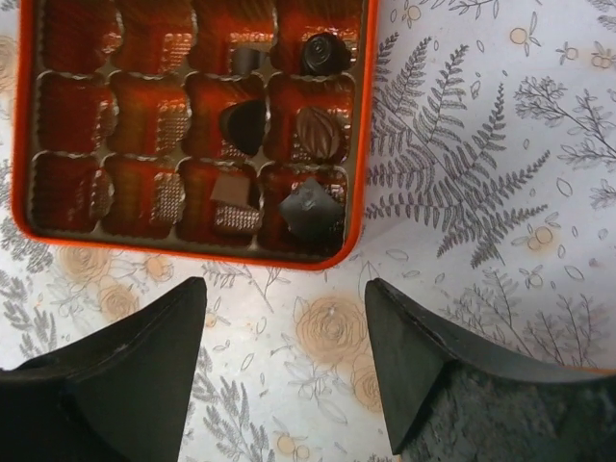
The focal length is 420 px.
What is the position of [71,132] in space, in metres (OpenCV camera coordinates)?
(-0.137, -0.057, 0.233)

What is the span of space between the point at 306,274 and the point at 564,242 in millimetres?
140

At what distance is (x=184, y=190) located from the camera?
21.5cm

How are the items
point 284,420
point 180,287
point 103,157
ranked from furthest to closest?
point 284,420
point 103,157
point 180,287

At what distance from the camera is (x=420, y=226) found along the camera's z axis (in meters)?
0.237

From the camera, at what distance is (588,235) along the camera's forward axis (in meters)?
0.223

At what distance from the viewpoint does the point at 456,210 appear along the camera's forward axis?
234 mm

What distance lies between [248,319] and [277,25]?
0.164m

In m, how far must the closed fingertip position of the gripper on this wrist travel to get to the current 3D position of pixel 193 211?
0.098

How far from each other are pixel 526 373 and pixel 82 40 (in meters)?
0.271

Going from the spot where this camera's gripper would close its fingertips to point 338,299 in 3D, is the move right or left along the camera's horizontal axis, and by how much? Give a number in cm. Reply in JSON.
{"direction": "right", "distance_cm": 2.6}

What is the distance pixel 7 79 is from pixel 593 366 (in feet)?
1.332

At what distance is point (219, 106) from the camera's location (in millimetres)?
229

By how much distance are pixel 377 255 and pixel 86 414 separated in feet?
0.643

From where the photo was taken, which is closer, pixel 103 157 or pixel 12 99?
pixel 103 157

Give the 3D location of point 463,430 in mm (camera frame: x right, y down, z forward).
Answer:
(25, 32, 67)

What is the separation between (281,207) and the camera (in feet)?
0.736

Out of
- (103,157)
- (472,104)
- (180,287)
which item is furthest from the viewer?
(472,104)

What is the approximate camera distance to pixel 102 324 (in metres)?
0.271

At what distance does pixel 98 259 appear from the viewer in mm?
271

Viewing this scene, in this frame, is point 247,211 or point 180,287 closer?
point 180,287

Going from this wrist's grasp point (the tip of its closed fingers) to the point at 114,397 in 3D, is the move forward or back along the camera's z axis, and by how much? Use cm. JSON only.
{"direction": "back", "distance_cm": 8.0}

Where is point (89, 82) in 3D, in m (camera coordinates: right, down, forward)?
(-0.125, -0.085, 0.230)

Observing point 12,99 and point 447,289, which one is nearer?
point 447,289

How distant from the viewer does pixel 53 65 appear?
0.737ft

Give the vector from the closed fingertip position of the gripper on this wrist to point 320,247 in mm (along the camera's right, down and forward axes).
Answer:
(15, -11, 74)

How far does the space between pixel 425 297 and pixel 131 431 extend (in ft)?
0.620
